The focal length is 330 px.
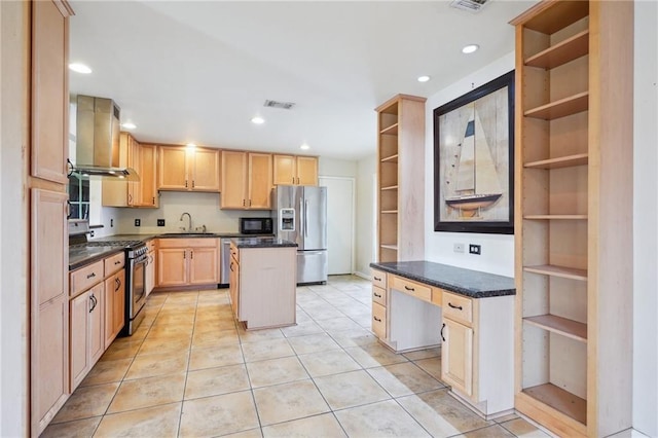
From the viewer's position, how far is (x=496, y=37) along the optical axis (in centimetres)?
223

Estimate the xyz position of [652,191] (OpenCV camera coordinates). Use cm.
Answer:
(165, -14, 167)

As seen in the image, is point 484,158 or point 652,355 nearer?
point 652,355

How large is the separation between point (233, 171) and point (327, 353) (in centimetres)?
394

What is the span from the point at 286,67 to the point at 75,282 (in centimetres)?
218

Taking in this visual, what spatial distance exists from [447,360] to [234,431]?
1.40 metres

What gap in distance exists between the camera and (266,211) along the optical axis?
249 inches

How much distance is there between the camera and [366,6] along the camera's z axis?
1.91 m

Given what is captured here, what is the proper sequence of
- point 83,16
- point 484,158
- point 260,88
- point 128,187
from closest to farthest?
point 83,16
point 484,158
point 260,88
point 128,187

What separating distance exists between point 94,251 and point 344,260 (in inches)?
185

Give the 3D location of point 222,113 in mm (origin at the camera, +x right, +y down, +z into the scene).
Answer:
(-1257, -1245, 3855)

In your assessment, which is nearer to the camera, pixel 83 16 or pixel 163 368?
pixel 83 16

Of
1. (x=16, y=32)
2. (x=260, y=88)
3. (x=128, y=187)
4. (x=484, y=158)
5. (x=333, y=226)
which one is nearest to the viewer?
(x=16, y=32)

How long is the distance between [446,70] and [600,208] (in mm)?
1660

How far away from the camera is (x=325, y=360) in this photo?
2768mm

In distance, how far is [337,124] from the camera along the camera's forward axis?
4340 mm

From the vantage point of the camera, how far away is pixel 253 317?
3.52 metres

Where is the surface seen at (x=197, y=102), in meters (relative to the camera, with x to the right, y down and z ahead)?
(-1.40, -1.25, 3.49)

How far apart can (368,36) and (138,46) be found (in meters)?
1.66

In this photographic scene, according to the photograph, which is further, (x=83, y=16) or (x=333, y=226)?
(x=333, y=226)

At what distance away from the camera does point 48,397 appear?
1.76 m

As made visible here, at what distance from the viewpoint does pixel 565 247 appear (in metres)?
2.01

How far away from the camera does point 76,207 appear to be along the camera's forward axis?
12.1ft
